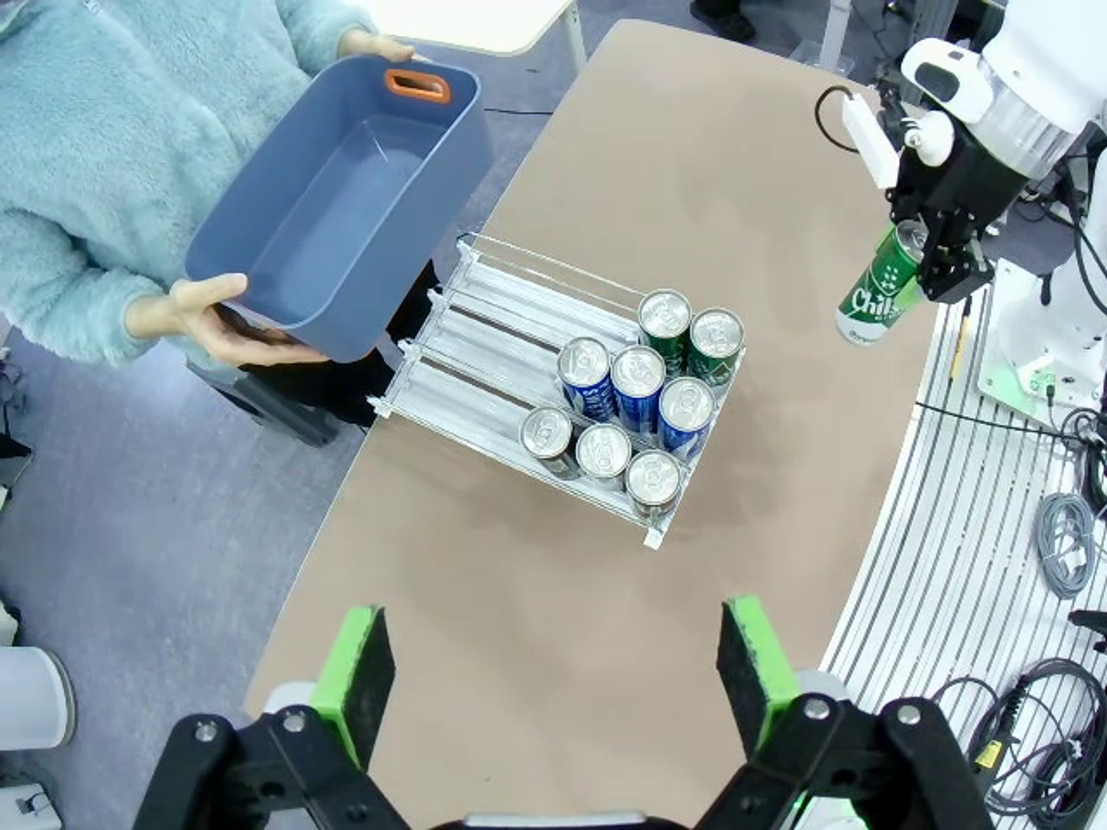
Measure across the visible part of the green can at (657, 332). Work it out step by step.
Actual span ≈ 4.4 cm
Opposite edges: (640, 332), (687, 332)
Span in the image = 687 − 640 = 47 px
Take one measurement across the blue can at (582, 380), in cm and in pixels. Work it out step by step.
Actual span ≈ 4.3 cm
Opposite edges: (563, 383), (609, 377)
Span in the image = √((609 − 563)² + (383 − 377)²) = 46 px
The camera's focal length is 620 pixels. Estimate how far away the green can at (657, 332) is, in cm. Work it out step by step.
Distance from the camera = focal length × actual span ÷ span in the image = 620 × 4.4 ÷ 47 = 58.0 cm
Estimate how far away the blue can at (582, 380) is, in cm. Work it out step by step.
Distance from the camera = focal length × actual span ÷ span in the image = 620 × 4.3 ÷ 46 = 58.0 cm
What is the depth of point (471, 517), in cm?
70.6
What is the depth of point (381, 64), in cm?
55.6
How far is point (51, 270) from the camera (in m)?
0.48
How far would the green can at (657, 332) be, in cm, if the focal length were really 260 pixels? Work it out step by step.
Distance from the camera = focal length × actual span ÷ span in the image = 260 × 4.4 ÷ 47 = 24.3 cm
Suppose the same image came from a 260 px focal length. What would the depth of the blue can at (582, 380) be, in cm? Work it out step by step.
Distance from the camera = focal length × actual span ÷ span in the image = 260 × 4.3 ÷ 46 = 24.3 cm
